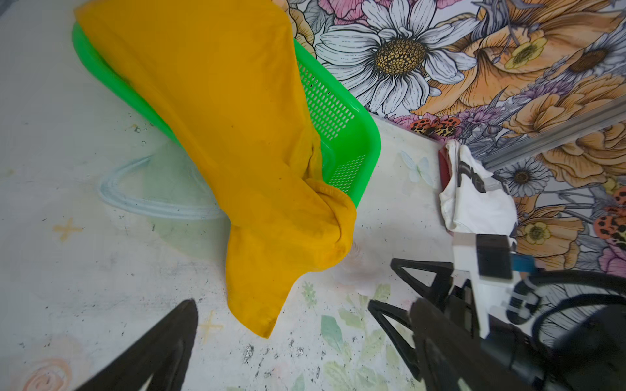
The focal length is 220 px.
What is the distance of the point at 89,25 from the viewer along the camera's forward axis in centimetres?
23.0

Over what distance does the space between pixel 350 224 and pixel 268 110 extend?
229 mm

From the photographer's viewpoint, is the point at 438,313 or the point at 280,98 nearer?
the point at 438,313

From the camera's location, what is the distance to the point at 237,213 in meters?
0.227

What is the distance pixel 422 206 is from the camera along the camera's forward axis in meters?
0.525

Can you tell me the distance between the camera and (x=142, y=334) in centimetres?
23.8

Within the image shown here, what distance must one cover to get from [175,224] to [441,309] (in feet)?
1.213

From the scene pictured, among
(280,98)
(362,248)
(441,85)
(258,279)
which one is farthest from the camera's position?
(441,85)

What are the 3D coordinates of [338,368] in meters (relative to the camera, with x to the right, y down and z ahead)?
(0.048, 0.240, 0.312)

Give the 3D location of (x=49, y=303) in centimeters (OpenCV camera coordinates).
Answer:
(-25.2, 10.7, 21.7)

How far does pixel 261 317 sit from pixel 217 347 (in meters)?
0.058

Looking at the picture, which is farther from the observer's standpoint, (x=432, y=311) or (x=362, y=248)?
(x=362, y=248)

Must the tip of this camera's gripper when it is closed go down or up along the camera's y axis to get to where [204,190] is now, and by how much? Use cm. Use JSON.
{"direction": "up", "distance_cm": 4.7}

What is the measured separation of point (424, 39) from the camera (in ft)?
1.423

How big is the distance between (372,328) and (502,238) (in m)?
0.238

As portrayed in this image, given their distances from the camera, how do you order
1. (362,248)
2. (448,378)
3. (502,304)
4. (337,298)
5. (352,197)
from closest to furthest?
(448,378) → (502,304) → (352,197) → (337,298) → (362,248)

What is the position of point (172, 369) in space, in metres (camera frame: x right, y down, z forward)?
(-0.049, 0.062, 0.081)

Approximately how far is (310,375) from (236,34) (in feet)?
1.586

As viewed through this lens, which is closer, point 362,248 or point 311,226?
point 311,226

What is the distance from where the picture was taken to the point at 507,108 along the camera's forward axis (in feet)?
1.896

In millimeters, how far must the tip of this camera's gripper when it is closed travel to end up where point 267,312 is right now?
234

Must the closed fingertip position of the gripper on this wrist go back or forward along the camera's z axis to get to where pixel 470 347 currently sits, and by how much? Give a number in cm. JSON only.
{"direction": "back", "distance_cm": 2.8}

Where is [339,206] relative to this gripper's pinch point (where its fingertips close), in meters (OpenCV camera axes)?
(0.047, -0.028, 0.199)

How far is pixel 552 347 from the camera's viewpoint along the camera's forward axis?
0.656 ft

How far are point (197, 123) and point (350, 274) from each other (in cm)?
31.1

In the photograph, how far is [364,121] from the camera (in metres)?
0.394

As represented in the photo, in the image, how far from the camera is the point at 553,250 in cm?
61.5
